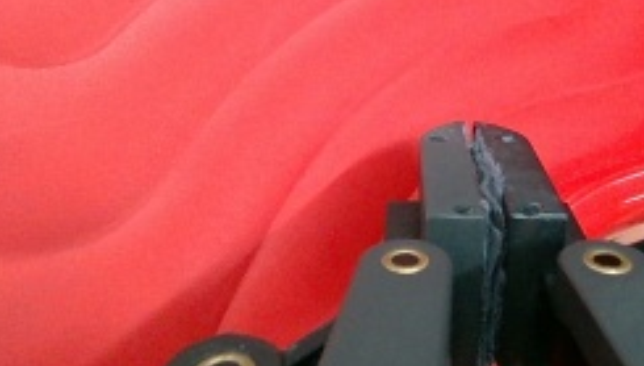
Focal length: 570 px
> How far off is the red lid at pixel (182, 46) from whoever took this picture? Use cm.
9.5
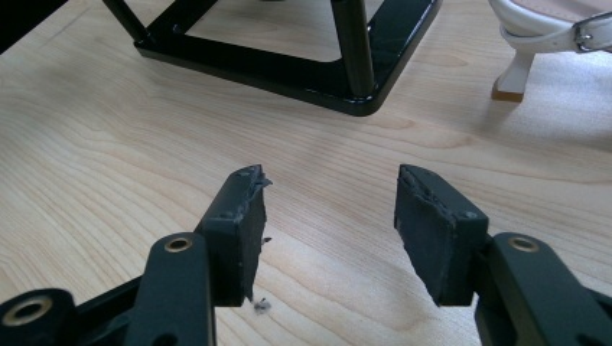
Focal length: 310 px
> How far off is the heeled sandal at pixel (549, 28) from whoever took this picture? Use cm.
12.3
